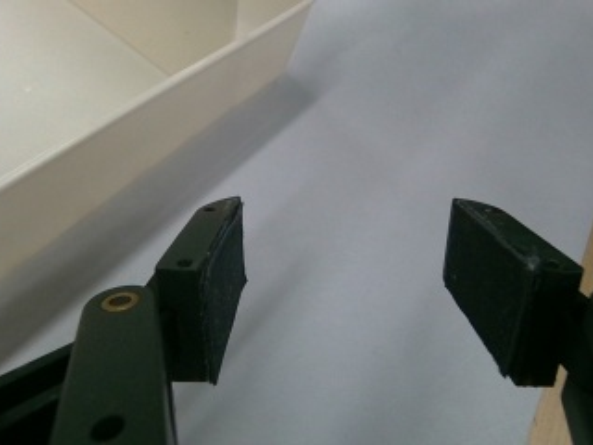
Question: Estimate how far from the lens the white sheet at pixel [358, 279] is.
A. 10.9 centimeters
B. 16.9 centimeters
C. 26.3 centimeters
Answer: B.

Question: Estimate how far from the lens the spot at pixel [354, 132] is.
A. 4.5 centimeters
B. 20.9 centimeters
C. 9.7 centimeters
D. 45.1 centimeters
Answer: B.

Question: Estimate how far from the lens the spot at pixel [517, 169] is.
A. 13.5 centimeters
B. 22.8 centimeters
C. 38.3 centimeters
Answer: B.

Question: Estimate how far from the lens the spot at pixel [173, 125] is.
A. 1.6 centimeters
B. 3.4 centimeters
C. 14.8 centimeters
D. 7.1 centimeters
Answer: C.

Question: Estimate how far from the lens the spot at pixel [178, 23] is.
A. 10.4 centimeters
B. 17.2 centimeters
Answer: B.

Question: Estimate how far from the lens the spot at pixel [32, 353] is.
A. 12.8 centimeters
B. 6.4 centimeters
Answer: A.

Question: How far is the spot at pixel [408, 282] from where the picture was taken?
A. 17.4 centimeters
B. 35.3 centimeters
Answer: A.

